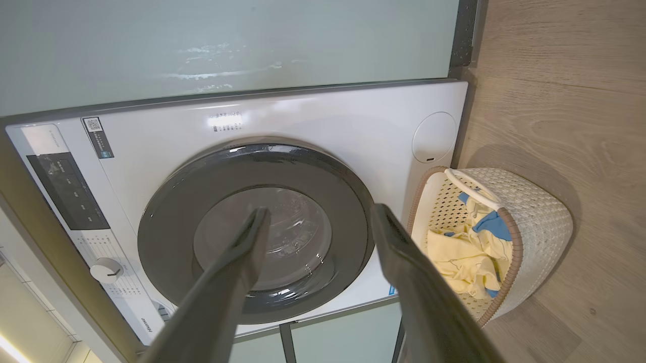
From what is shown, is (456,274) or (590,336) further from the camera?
(456,274)

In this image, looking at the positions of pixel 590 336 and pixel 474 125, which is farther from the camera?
pixel 474 125

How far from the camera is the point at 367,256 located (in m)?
0.574

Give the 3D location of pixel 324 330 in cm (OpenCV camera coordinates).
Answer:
(0.8, 44.1, 72.4)

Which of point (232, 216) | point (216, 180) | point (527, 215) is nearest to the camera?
point (527, 215)

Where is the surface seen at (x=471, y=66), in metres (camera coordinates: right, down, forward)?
(0.307, -0.236, 0.496)

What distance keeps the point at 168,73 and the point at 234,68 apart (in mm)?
95

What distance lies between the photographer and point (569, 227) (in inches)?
13.61

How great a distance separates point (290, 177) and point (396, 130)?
0.230 m

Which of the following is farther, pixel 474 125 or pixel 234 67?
pixel 474 125

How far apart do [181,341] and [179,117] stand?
0.401 meters

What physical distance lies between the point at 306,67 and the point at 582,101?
16.05 inches

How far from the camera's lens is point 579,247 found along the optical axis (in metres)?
0.358

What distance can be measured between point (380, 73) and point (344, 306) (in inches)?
23.66

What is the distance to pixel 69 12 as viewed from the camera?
0.978 ft

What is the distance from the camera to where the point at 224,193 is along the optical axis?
0.446 meters

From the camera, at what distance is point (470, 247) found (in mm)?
482

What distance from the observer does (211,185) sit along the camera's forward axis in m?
0.427

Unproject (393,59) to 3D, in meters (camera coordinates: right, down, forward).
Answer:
(0.126, -0.215, 0.430)

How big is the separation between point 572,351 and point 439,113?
47.4 centimetres

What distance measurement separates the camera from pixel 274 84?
39.8cm

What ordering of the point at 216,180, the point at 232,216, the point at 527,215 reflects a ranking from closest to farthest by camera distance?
the point at 527,215, the point at 216,180, the point at 232,216

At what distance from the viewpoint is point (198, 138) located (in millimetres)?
403
